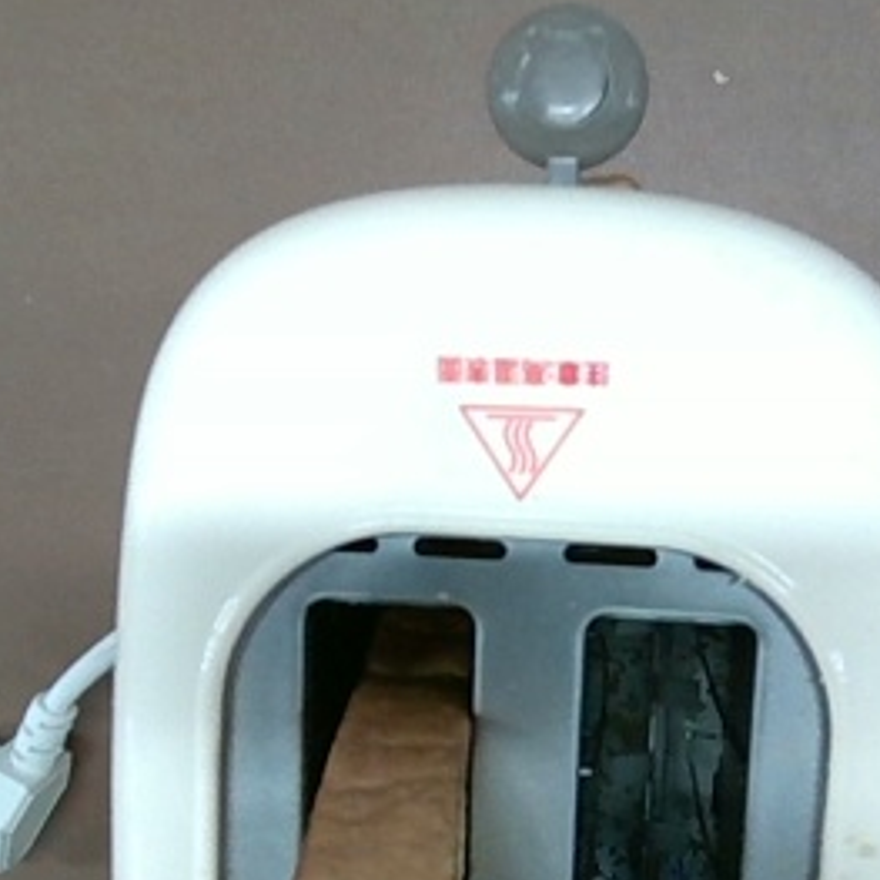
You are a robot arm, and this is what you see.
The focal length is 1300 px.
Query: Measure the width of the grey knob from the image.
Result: Probably around 2.4 cm.
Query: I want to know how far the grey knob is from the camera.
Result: 19.1 cm from the camera.
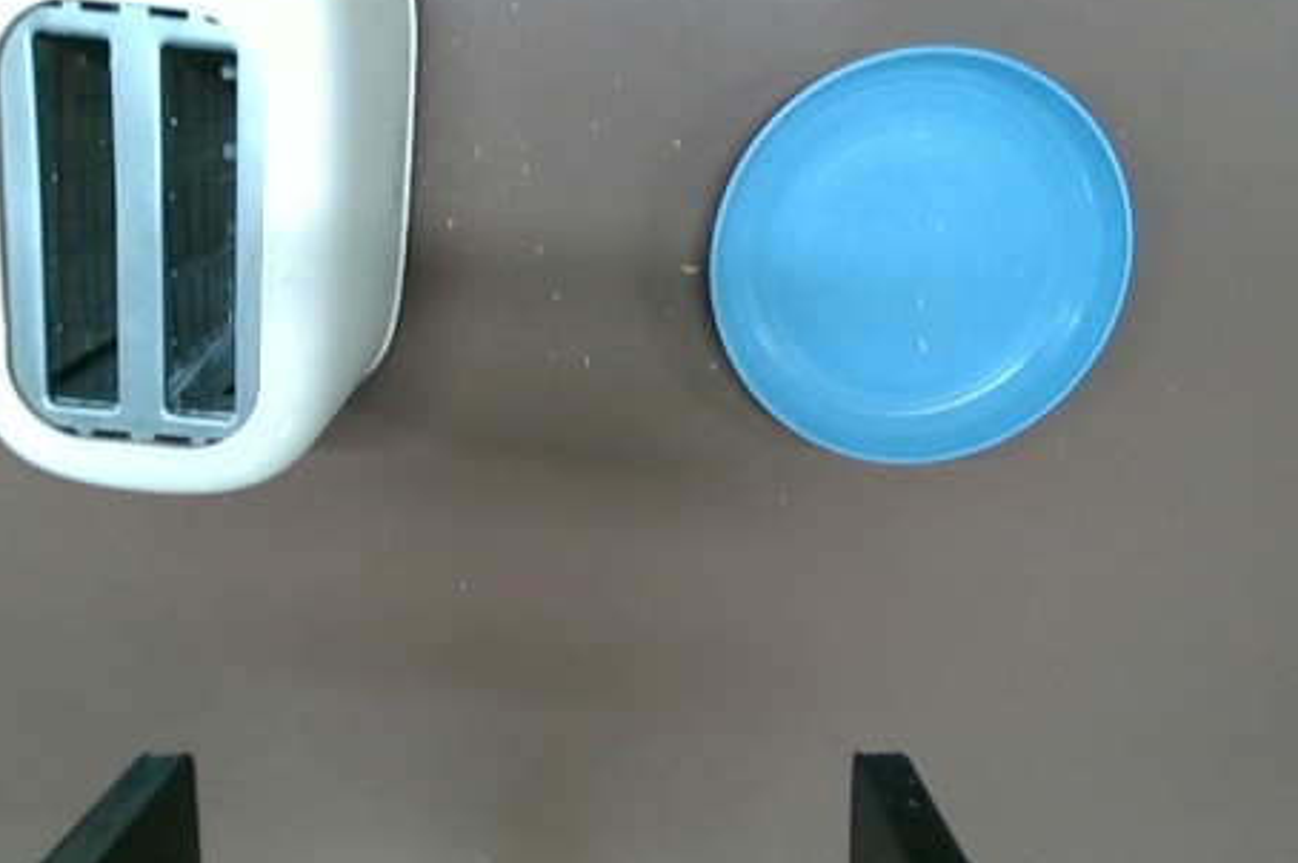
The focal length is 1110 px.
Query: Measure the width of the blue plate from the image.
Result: Probably around 19.6 cm.
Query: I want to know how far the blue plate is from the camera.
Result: 53.3 cm from the camera.
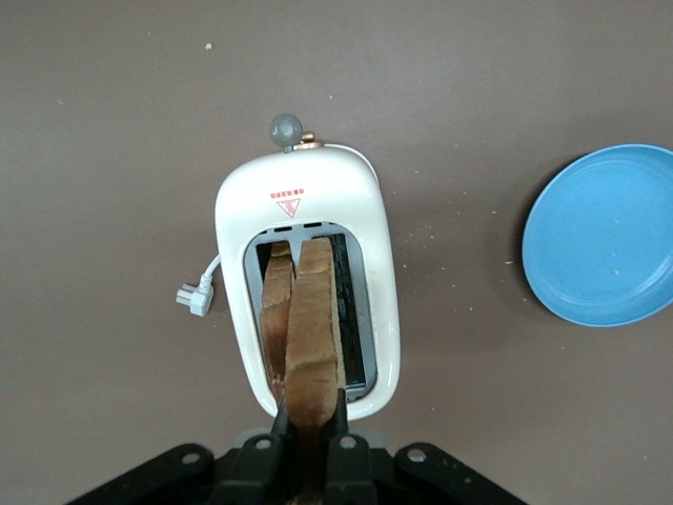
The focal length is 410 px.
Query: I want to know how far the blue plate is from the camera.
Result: 44.2 cm from the camera.
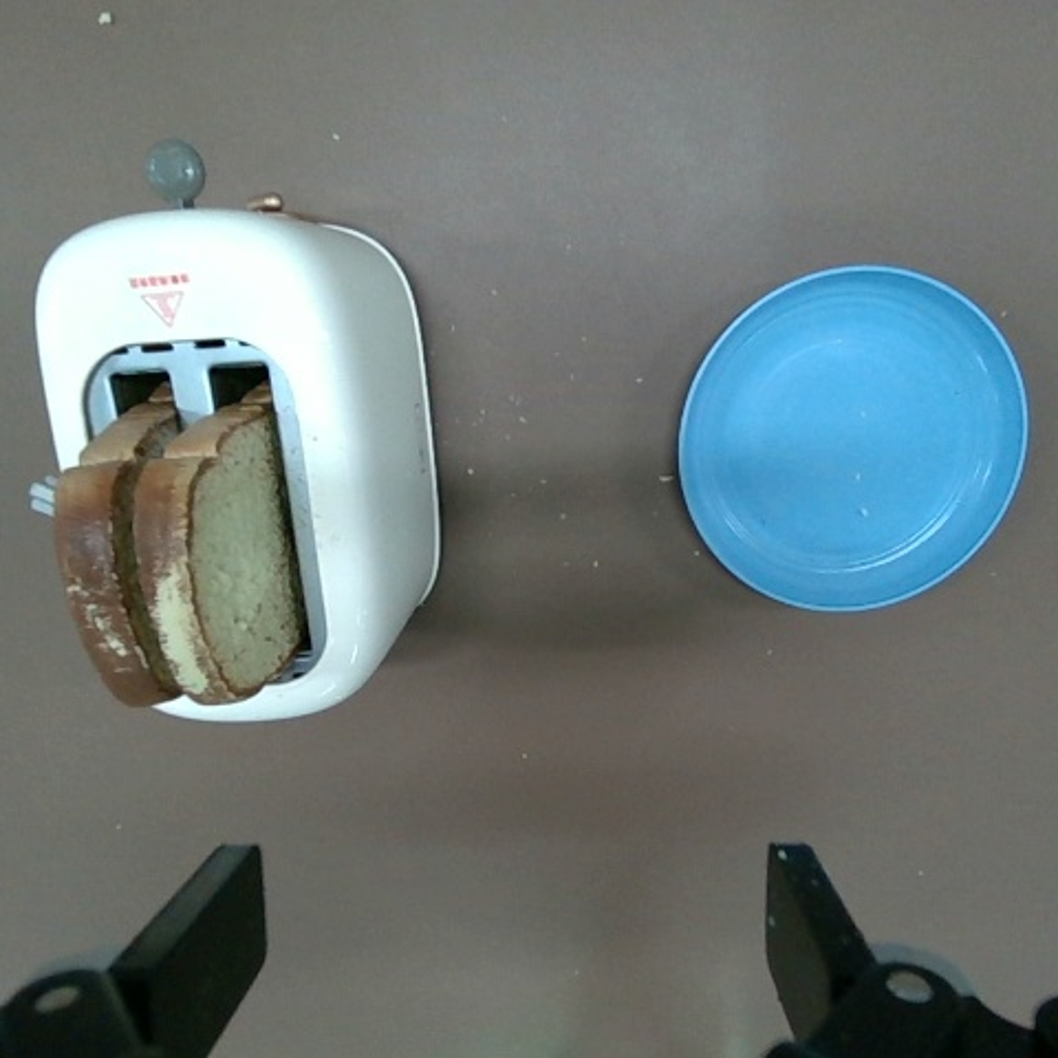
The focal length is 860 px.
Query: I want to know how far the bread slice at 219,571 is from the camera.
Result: 31.2 cm from the camera.
